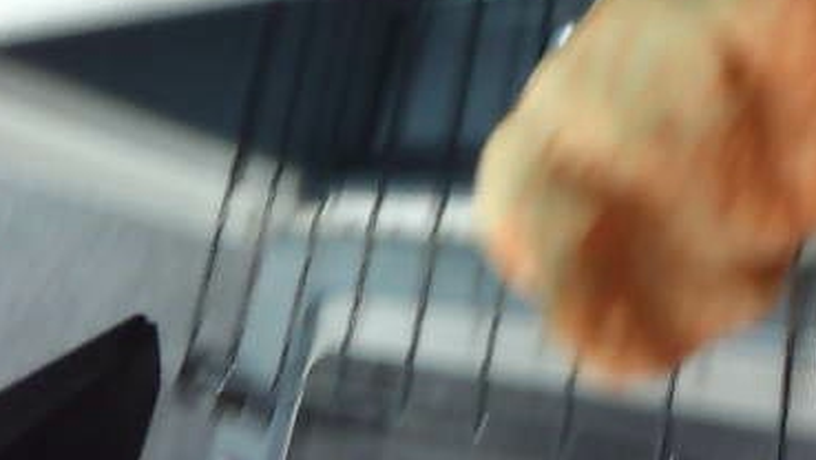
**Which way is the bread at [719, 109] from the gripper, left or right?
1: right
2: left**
1

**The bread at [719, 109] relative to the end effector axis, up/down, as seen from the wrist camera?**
0.8 inches up

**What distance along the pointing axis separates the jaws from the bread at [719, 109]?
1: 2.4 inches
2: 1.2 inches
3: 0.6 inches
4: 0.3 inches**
2

